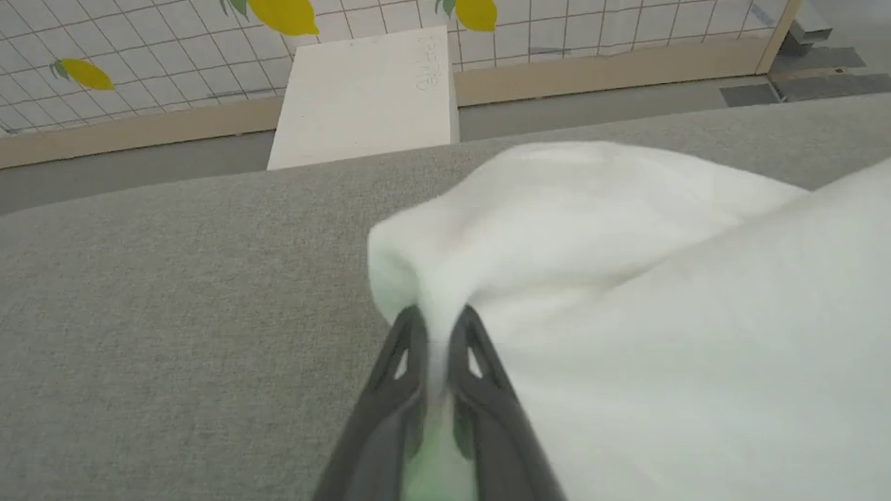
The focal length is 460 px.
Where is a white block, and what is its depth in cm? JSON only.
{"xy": [369, 103], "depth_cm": 58.7}
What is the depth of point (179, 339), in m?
0.177
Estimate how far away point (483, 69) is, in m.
0.706
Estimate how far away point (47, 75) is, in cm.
69.7
